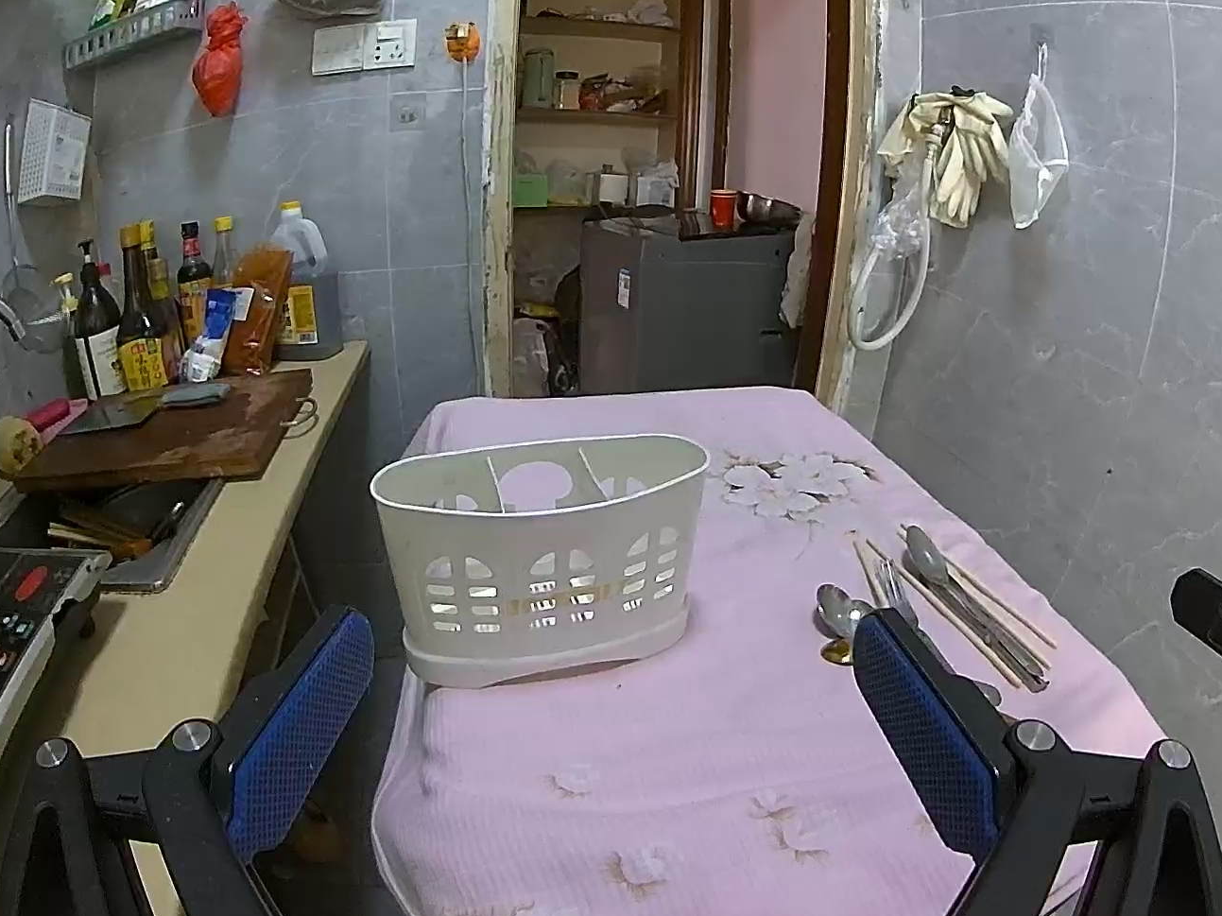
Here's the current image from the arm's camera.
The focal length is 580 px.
Question: Which vertical line of a 3x3 composition grid lies closer to the wooden cutting board near x=232, y=438: left or right?
Answer: left

Question: If every pixel's y were replaced by height minus y, which side would the wooden cutting board near x=232, y=438 land on, left or right?
Answer: left

